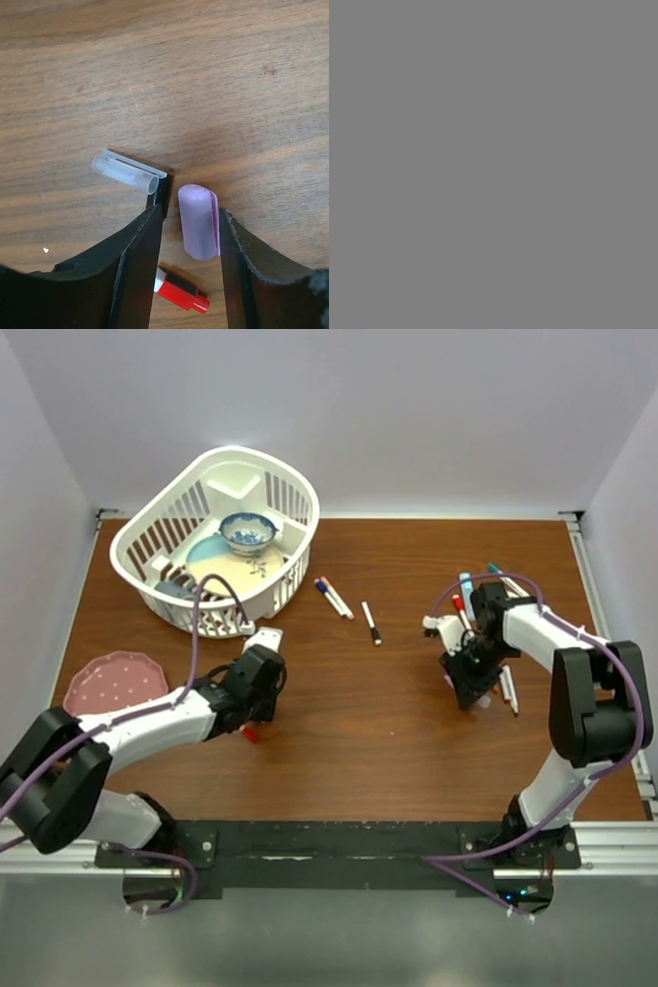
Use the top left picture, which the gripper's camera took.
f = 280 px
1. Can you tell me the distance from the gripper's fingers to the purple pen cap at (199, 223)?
1.0 cm
